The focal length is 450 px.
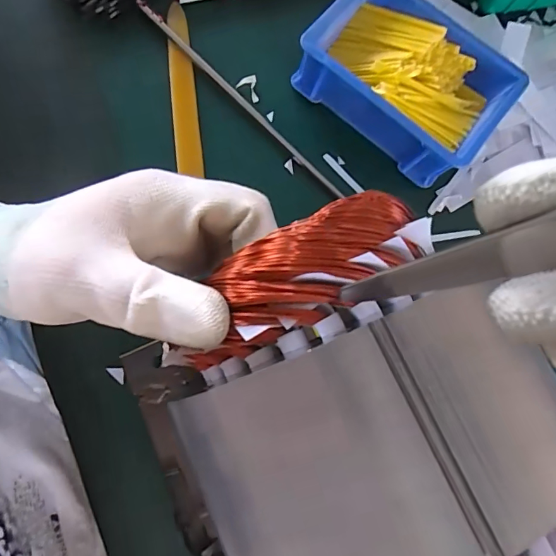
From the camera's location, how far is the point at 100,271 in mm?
154

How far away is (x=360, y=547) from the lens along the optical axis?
0.140 metres

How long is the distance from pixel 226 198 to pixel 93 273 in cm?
5.9

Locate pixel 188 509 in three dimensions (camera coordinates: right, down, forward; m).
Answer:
(-0.055, 0.135, 0.275)

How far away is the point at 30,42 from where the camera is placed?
0.330m

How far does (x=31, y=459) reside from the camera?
297mm

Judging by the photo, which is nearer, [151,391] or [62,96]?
[151,391]

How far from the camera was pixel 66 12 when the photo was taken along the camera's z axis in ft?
1.073

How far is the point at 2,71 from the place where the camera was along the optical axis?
1.094 ft

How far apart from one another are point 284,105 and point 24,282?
0.271 meters

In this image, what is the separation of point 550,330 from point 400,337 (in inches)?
2.01

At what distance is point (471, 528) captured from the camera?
13.6 centimetres

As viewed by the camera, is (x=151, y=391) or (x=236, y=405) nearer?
(x=236, y=405)

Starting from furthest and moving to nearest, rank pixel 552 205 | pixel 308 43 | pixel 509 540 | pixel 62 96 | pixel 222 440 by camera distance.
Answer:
pixel 62 96 → pixel 308 43 → pixel 222 440 → pixel 509 540 → pixel 552 205

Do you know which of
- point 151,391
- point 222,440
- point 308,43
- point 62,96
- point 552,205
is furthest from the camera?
point 62,96

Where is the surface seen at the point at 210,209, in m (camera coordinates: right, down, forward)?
(-0.028, -0.028, 0.174)

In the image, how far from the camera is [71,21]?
1.083ft

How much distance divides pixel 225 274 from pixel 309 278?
29mm

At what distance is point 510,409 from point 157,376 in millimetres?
202

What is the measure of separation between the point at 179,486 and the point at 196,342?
16.4 centimetres

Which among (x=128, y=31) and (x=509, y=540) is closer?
(x=509, y=540)

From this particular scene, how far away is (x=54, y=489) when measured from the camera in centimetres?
31.1

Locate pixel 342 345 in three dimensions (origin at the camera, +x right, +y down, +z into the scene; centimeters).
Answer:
(1.8, 1.9, 13.8)
